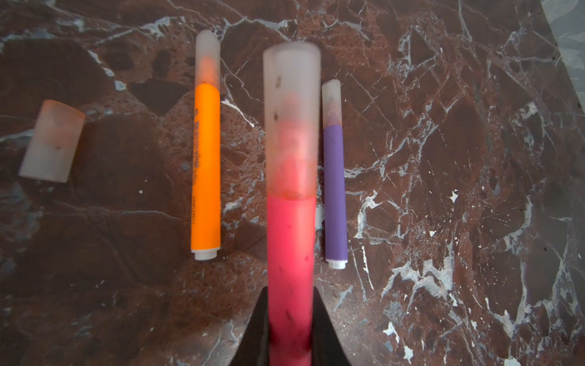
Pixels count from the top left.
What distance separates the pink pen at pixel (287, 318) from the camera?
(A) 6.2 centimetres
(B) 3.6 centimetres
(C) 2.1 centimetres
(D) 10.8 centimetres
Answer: A
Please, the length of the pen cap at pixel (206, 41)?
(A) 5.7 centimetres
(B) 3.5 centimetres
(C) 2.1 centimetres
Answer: B
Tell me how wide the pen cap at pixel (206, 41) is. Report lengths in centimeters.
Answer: 1.5 centimetres
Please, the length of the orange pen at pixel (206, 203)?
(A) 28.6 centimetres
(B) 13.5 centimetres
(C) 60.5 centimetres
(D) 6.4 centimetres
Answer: B
